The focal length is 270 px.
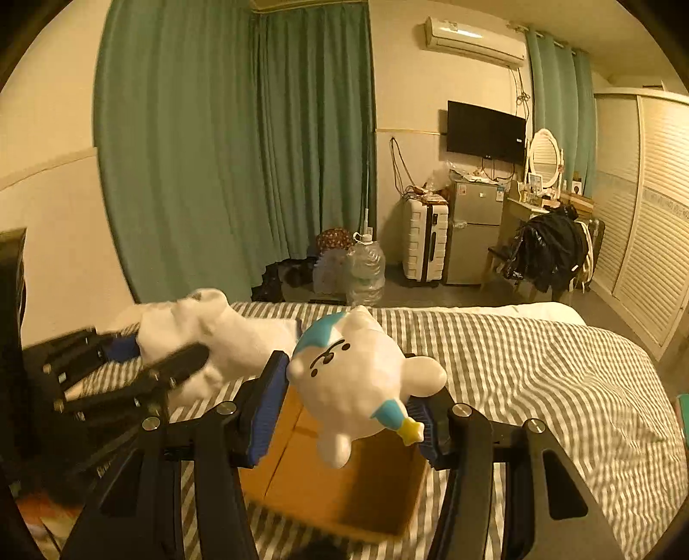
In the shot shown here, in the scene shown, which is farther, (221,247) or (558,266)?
(221,247)

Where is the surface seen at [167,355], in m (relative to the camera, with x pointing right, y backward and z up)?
(-0.106, -0.131, -0.040)

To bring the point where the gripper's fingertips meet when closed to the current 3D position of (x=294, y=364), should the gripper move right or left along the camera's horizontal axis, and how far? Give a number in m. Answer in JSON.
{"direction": "left", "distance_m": 0.020}

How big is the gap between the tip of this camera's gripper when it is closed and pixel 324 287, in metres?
1.747

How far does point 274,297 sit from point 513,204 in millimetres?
1951

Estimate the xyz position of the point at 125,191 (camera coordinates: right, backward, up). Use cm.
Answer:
(-78.1, -66.4, 34.9)

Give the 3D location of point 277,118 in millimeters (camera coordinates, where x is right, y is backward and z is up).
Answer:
(-539, -1808, 1396)

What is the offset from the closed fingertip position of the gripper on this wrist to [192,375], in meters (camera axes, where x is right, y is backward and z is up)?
(-0.089, -0.003, -0.014)

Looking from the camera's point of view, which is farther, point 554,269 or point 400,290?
point 400,290

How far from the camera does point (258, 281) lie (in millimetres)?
1948

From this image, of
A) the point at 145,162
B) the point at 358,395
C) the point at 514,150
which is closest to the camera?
the point at 358,395

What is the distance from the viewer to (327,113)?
1812 millimetres

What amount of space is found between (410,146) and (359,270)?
110.8 centimetres

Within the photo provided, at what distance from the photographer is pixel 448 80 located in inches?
59.39

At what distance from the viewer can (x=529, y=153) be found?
5.294 feet

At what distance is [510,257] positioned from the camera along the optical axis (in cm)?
112.7

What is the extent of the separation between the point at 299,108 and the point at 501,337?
217.7cm

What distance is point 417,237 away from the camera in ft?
5.733

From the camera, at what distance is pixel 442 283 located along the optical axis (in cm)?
195.2

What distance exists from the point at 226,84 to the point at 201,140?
20.62 inches

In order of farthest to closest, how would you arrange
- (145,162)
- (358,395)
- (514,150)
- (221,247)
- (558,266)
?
(514,150)
(221,247)
(558,266)
(145,162)
(358,395)

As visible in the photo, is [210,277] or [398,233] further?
[398,233]

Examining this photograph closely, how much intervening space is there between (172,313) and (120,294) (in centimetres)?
80.2

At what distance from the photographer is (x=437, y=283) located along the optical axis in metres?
1.958

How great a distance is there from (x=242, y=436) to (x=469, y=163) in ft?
7.528

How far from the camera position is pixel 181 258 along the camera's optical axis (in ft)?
3.484

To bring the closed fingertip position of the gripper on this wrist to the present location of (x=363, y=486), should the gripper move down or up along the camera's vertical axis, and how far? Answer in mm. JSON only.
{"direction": "down", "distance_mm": 210}
